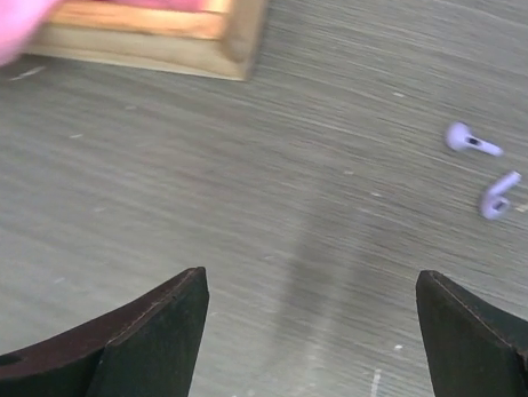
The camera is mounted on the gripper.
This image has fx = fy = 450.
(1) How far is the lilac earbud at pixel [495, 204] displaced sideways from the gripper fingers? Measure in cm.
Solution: 10.3 to the right
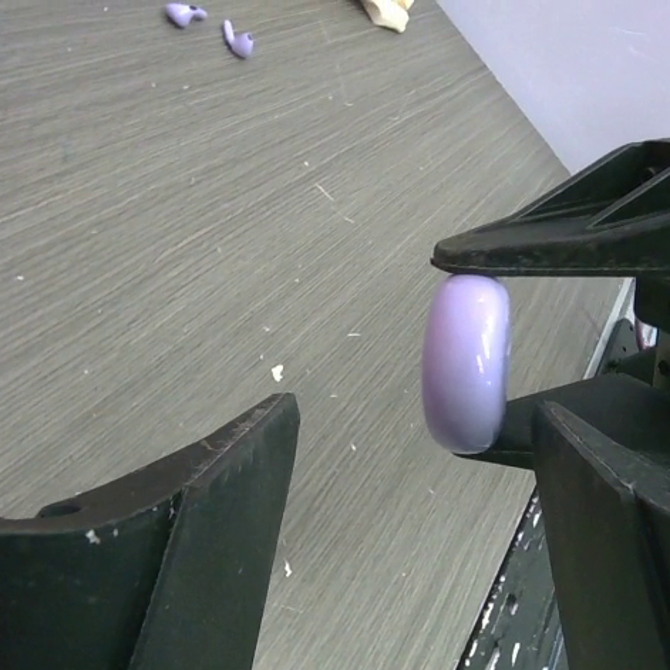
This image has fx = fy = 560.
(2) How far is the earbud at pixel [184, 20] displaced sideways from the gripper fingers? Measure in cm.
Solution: 16.0 to the left
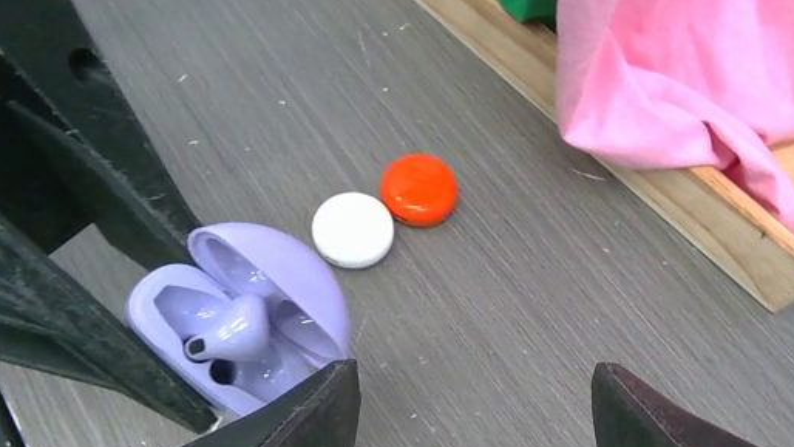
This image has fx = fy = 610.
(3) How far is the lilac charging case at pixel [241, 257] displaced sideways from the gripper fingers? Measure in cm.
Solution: 5.5 to the left
